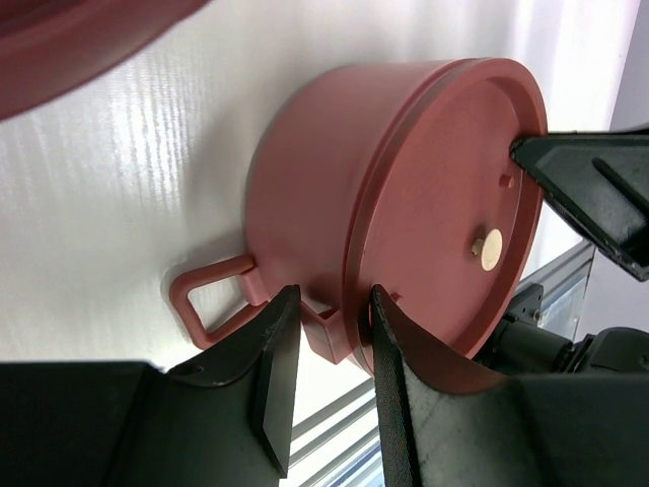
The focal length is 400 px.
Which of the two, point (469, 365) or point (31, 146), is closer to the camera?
point (469, 365)

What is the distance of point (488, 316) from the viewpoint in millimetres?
221

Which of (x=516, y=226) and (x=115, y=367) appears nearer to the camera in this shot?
(x=115, y=367)

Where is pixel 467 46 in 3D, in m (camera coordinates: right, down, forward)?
(0.087, -0.125, 0.248)

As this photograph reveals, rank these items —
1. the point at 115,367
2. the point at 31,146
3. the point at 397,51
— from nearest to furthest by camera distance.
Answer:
the point at 115,367, the point at 31,146, the point at 397,51

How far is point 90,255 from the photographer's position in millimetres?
136

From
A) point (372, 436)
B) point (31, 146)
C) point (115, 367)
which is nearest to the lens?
point (115, 367)

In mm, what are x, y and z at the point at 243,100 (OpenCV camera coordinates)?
(-34, -57, 158)

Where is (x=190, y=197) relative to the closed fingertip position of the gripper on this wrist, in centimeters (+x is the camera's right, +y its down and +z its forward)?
(-5.5, -3.7, 0.5)

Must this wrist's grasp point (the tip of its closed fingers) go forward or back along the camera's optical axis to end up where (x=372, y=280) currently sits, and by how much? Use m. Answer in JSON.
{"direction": "back", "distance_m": 0.019}

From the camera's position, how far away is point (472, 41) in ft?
0.815

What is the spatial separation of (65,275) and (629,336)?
387mm

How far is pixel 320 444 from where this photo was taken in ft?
0.841

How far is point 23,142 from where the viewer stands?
115 millimetres

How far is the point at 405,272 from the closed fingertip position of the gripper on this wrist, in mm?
34

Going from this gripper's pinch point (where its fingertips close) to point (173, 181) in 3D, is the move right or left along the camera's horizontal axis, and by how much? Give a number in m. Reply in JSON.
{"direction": "left", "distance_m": 0.059}

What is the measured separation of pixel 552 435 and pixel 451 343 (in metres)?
0.195

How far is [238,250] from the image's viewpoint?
17.5 centimetres

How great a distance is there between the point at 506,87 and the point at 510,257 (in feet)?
0.321

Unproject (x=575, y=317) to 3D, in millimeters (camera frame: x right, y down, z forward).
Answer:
(383, 113, 611)

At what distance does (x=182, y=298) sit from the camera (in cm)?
15.7

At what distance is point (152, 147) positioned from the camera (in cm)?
14.0

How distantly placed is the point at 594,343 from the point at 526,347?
5.3cm

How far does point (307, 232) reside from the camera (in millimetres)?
137

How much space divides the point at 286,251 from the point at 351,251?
0.034m

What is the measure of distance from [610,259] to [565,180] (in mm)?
53

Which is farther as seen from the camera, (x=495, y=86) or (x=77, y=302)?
(x=495, y=86)
